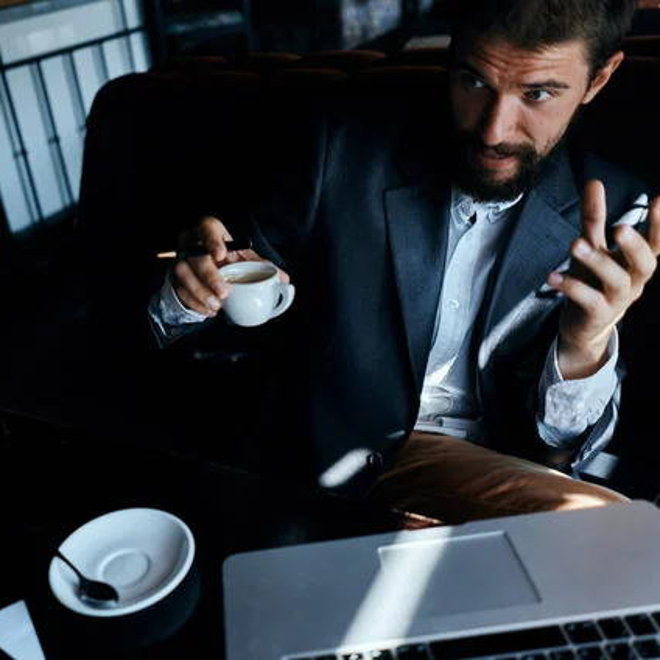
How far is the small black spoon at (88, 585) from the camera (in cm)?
73.7
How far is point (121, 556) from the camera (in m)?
0.781
